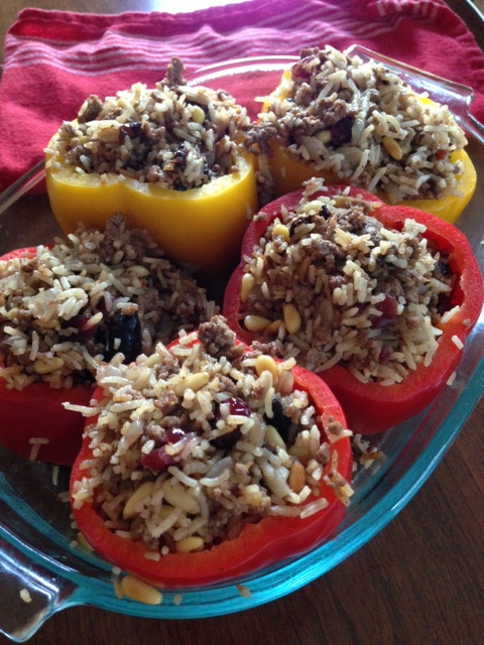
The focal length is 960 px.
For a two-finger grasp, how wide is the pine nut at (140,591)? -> 0.6 cm
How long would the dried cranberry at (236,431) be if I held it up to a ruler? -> 1.6 cm
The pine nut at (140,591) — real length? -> 1.4 cm
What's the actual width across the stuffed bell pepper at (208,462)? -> 8.5 cm
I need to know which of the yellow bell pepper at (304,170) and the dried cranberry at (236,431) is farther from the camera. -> the yellow bell pepper
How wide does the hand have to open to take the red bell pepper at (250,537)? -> 7.6 cm
